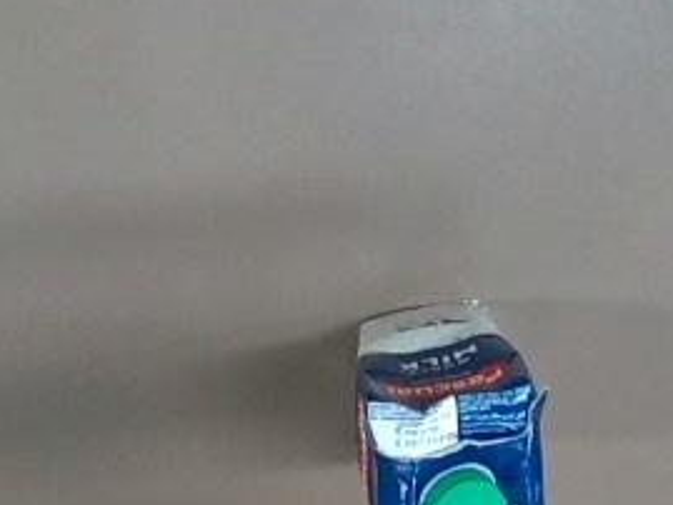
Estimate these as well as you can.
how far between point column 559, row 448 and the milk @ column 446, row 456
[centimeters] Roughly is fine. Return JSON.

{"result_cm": 23}

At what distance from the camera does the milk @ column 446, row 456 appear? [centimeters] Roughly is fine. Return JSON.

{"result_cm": 36}

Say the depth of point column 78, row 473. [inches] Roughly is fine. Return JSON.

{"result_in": 23}

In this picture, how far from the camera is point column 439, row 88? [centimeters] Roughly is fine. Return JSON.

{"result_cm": 54}

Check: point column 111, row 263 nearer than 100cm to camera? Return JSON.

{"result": true}

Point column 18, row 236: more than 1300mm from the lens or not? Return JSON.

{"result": false}

